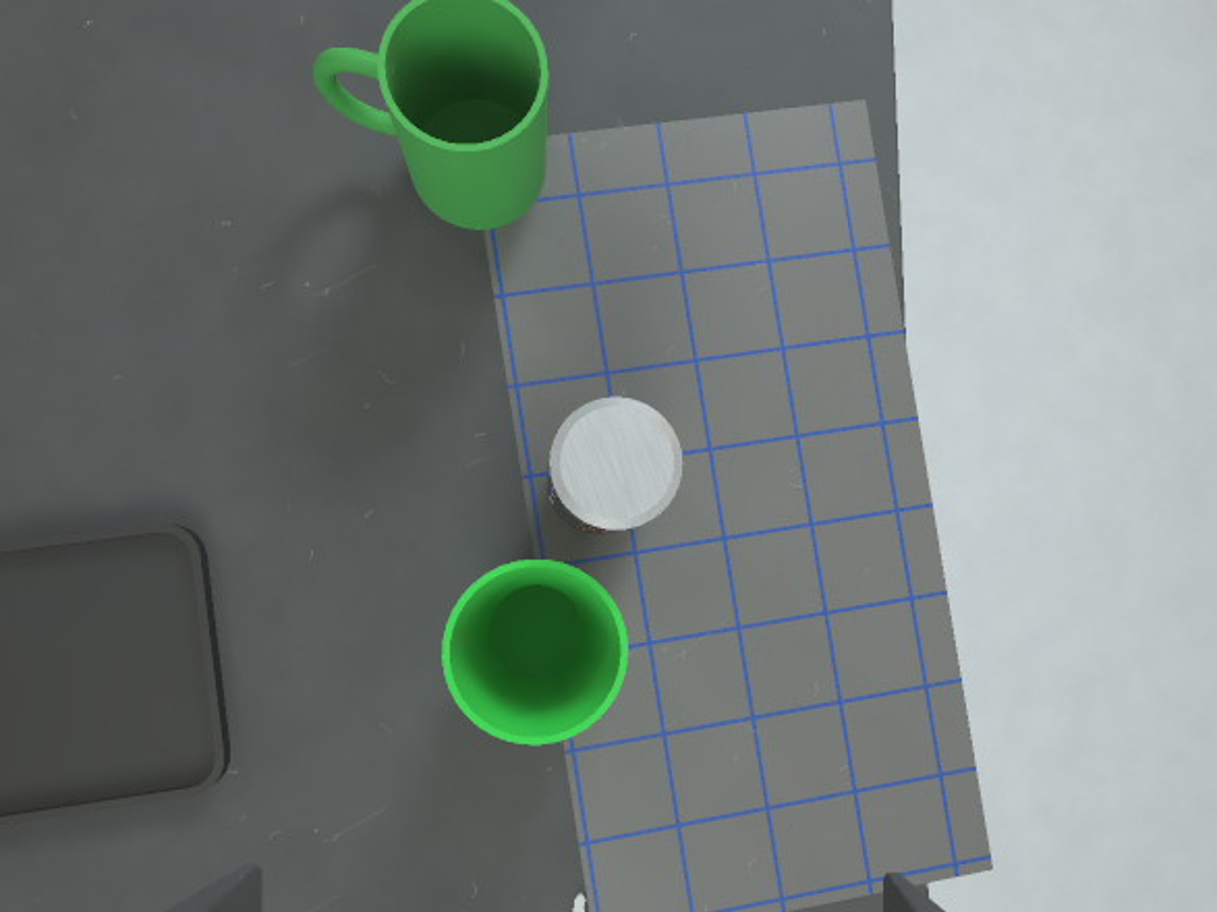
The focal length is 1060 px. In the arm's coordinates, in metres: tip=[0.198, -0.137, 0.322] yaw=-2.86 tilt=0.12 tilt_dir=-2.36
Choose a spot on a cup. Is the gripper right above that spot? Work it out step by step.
Cup: pixel (535, 651)
Spot straight below the gripper: (548, 649)
Gap right in the image ≈ -0.007 m
Gap up in the image ≈ -0.001 m
Image right, in the arm's axes = (cos(yaw), sin(yaw)) = (cos(-2.86), sin(-2.86)) = (-0.961, -0.278)
Image up, in the arm's axes = (-sin(yaw), cos(yaw)) = (0.278, -0.961)
Move = gap right × image right + gap up × image up = -0.007 × (-0.961, -0.278) + (-0.001) × (0.278, -0.961) = (0.006, 0.003) m
New position = tip + move = (0.198, -0.137) + (0.006, 0.003) = (0.204, -0.134) m
Distance to move = √(0.006² + 0.003²) = 0.007 m
Lined up (within 0.02 m)? 0.007 < 0.02, so yes
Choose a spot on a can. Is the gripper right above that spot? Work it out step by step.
Can: pixel (612, 465)
Spot straight below the gripper: (548, 649)
Gap right in the image ≈ 0.023 m
Gap up in the image ≈ 0.085 m
Image right, in the arm's axes = (cos(yaw), sin(yaw)) = (cos(-2.86), sin(-2.86)) = (-0.961, -0.278)
Image up, in the arm's axes = (-sin(yaw), cos(yaw)) = (0.278, -0.961)
Move = gap right × image right + gap up × image up = 0.023 × (-0.961, -0.278) + 0.085 × (0.278, -0.961) = (0.002, -0.088) m
New position = tip + move = (0.198, -0.137) + (0.002, -0.088) = (0.200, -0.225) m
Distance to move = √(0.002² + (-0.088)²) = 0.088 m
Lined up (within 0.02 m)? 0.088 ≥ 0.02, so no
